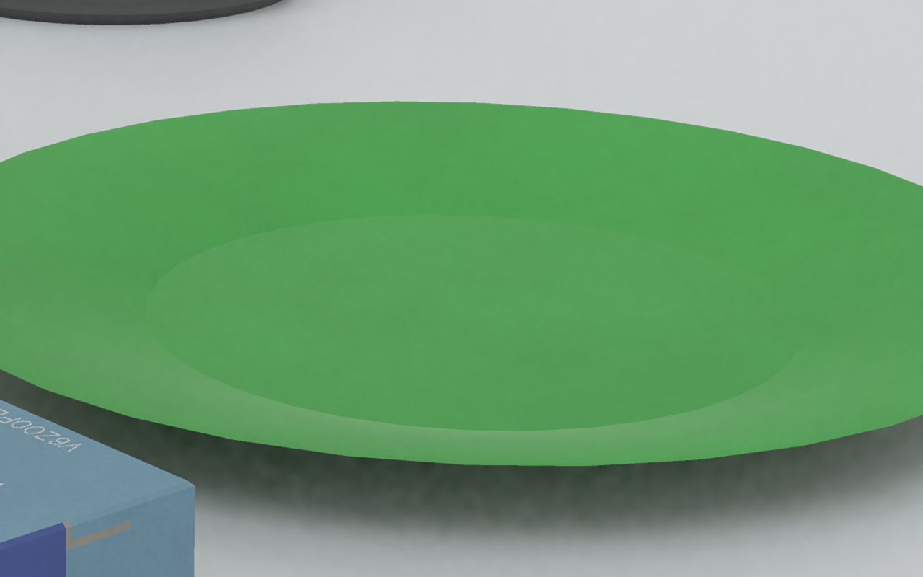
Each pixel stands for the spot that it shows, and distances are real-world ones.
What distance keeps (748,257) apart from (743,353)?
0.06 m

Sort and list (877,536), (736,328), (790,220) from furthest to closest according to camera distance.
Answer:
(790,220) → (736,328) → (877,536)

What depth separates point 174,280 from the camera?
66.8 cm

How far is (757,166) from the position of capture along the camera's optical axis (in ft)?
2.39

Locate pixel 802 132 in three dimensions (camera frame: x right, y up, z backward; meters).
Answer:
(0.089, 0.041, -0.815)

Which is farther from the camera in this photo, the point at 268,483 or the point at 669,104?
the point at 669,104

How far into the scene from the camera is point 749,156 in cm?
73.5

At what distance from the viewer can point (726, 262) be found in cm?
69.3

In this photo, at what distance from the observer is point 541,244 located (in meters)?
0.70

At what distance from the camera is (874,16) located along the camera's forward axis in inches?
37.06

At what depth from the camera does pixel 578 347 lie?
0.64 m

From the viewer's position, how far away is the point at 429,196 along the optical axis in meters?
0.72

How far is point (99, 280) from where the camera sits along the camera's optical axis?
655 millimetres

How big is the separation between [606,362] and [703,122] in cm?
20.3

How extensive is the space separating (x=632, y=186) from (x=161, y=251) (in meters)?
0.12

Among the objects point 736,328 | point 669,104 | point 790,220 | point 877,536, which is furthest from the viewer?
point 669,104

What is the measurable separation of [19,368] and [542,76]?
0.31m

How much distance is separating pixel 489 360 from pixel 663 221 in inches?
3.94

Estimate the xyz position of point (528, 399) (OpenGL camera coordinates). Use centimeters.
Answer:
(1.3, -2.2, -60.7)

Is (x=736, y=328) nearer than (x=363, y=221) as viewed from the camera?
Yes

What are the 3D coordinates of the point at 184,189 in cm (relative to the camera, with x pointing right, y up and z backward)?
(-6.3, 2.3, -70.9)

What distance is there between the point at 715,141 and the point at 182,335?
166mm
